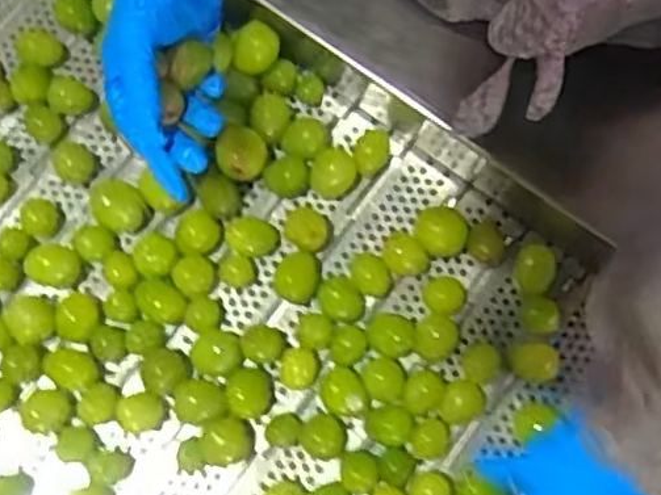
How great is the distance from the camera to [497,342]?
570 millimetres

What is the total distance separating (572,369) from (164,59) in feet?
1.131

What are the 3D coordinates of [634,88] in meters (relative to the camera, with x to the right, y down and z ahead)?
(0.215, -0.112, 0.591)

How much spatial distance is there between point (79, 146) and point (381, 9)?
0.783ft

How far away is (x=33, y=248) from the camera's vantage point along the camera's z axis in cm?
57.7

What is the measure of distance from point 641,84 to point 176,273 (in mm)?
354

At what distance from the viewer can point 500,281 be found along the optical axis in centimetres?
58.5

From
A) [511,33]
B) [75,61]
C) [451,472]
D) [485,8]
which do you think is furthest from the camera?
[75,61]

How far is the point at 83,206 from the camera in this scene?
597mm

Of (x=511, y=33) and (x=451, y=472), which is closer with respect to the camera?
(x=511, y=33)

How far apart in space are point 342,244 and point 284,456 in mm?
154

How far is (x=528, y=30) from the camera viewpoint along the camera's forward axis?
12.46 inches

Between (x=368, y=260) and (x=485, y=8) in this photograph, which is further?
(x=368, y=260)

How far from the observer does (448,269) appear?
586 mm

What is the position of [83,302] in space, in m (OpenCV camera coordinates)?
(-0.170, 0.038, 0.553)

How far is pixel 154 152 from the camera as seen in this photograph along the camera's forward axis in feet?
1.660

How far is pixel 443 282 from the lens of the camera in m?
0.565

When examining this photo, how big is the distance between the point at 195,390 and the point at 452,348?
0.176 m

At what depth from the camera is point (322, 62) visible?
2.020ft

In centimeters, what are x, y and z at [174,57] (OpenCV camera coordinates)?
(-9.8, -12.0, 51.3)

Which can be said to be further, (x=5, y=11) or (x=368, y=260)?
(x=5, y=11)

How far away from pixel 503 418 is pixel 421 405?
0.198ft

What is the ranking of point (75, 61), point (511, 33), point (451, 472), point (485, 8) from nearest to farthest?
point (511, 33), point (485, 8), point (451, 472), point (75, 61)
